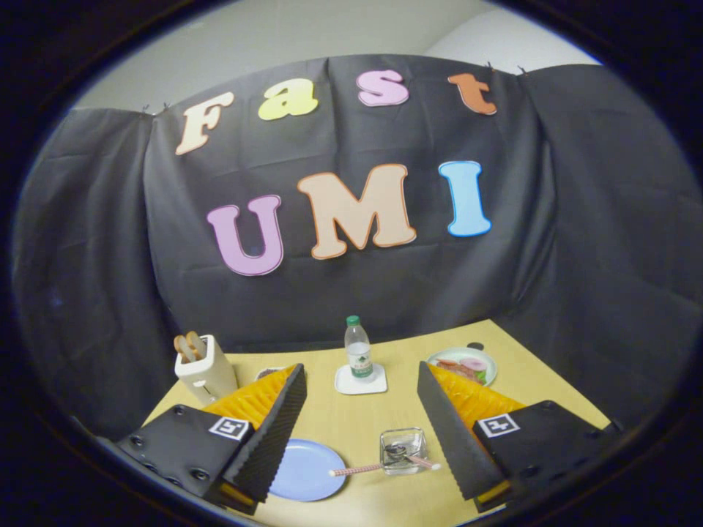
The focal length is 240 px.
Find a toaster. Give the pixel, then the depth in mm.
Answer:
[204, 366], 452 mm

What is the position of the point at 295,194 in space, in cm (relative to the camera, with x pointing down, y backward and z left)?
(-26.1, -74.8, 18.6)

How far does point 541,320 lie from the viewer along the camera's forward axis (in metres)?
0.722

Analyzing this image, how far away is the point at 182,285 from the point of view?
31.55 inches

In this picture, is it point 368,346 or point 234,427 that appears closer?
point 234,427

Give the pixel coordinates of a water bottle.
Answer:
(357, 348)

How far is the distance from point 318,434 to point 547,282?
0.961m

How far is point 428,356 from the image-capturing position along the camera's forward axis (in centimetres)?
64.3

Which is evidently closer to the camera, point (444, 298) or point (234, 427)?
point (234, 427)

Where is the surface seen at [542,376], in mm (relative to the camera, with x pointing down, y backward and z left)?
(341, -413, -506)

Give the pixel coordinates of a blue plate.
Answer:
[304, 468]

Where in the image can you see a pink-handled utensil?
(362,469)

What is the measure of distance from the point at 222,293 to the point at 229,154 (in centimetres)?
59.3

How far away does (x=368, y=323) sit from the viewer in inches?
33.21

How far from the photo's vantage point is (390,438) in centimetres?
29.8

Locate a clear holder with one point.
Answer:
(403, 450)

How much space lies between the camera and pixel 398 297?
2.704ft

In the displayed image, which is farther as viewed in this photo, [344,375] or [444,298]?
[444,298]

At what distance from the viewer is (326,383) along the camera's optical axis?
0.587m

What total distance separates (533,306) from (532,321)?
0.080 m

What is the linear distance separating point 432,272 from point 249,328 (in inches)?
28.63

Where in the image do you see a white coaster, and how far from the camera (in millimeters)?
[360,380], 565 millimeters

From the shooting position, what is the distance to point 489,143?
26.74 inches
